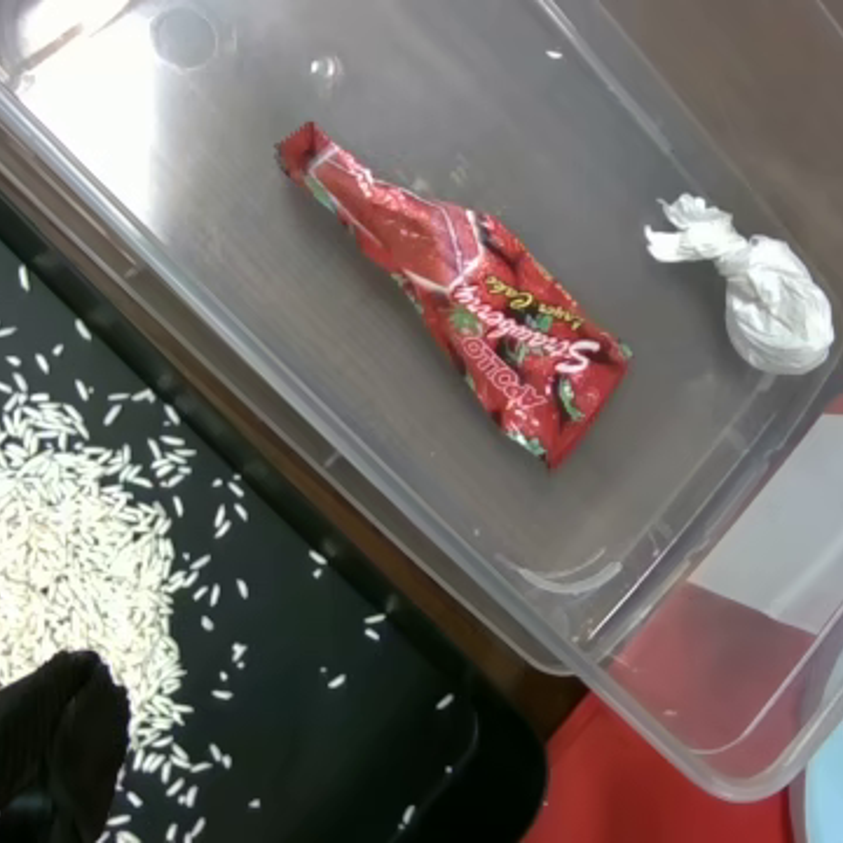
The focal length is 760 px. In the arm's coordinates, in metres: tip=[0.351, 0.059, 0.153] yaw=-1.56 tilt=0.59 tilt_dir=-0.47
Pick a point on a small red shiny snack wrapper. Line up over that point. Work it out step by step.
Small red shiny snack wrapper: at (542, 359)
Where the gripper would land: (339, 556)
Offset right in the image ≈ 0.066 m
Offset up in the image ≈ 0.066 m
Image right, in the arm's axes = (cos(yaw), sin(yaw)) = (cos(-1.56), sin(-1.56)) = (0.011, -1.000)
Image up, in the arm's axes = (-sin(yaw), cos(yaw)) = (1.000, 0.011)
Move = offset right · image right + offset up · image up = 0.066 · (0.011, -1.000) + 0.066 · (1.000, 0.011) = (0.067, -0.065) m
New position = tip + move = (0.351, 0.059) + (0.067, -0.065) = (0.418, -0.006) m
Distance to move = √(0.067² + (-0.065)²) = 0.093 m
Lined up already (within 0.02 m)? 0.093 ≥ 0.02, so no
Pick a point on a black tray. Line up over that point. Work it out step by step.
Black tray: at (350, 752)
Where the gripper would land: (339, 556)
Offset right in the image ≈ 0.004 m
Offset up in the image ≈ -0.065 m
Image right, in the arm's axes = (cos(yaw), sin(yaw)) = (cos(-1.56), sin(-1.56)) = (0.011, -1.000)
Image up, in the arm's axes = (-sin(yaw), cos(yaw)) = (1.000, 0.011)
Move = offset right · image right + offset up · image up = 0.004 · (0.011, -1.000) + (-0.065) · (1.000, 0.011) = (-0.065, -0.005) m
New position = tip + move = (0.351, 0.059) + (-0.065, -0.005) = (0.286, 0.054) m
Distance to move = √((-0.065)² + (-0.005)²) = 0.065 m
Lined up already (within 0.02 m)? 0.065 ≥ 0.02, so no
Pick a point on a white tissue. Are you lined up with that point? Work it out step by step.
White tissue: at (780, 329)
Where the gripper would land: (339, 556)
Offset right in the image ≈ 0.149 m
Offset up in the image ≈ 0.078 m
Image right, in the arm's axes = (cos(yaw), sin(yaw)) = (cos(-1.56), sin(-1.56)) = (0.011, -1.000)
Image up, in the arm's axes = (-sin(yaw), cos(yaw)) = (1.000, 0.011)
Move = offset right · image right + offset up · image up = 0.149 · (0.011, -1.000) + 0.078 · (1.000, 0.011) = (0.080, -0.148) m
New position = tip + move = (0.351, 0.059) + (0.080, -0.148) = (0.431, -0.089) m
Distance to move = √(0.080² + (-0.148)²) = 0.168 m
Lined up (within 0.02 m)? 0.168 ≥ 0.02, so no
